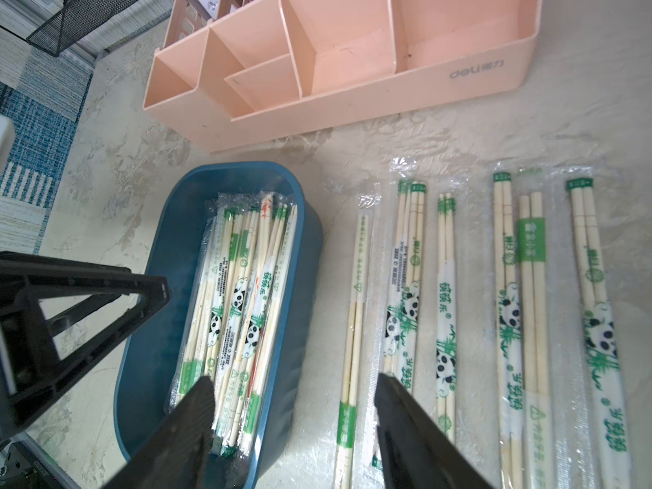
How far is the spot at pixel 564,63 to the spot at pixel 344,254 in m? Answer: 0.20
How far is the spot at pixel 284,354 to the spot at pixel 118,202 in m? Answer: 0.42
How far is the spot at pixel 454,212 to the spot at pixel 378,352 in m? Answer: 0.11
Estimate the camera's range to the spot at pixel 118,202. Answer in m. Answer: 0.42
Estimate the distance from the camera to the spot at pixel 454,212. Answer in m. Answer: 0.22
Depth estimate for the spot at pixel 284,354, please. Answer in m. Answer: 0.19
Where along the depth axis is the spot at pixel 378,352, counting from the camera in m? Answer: 0.22
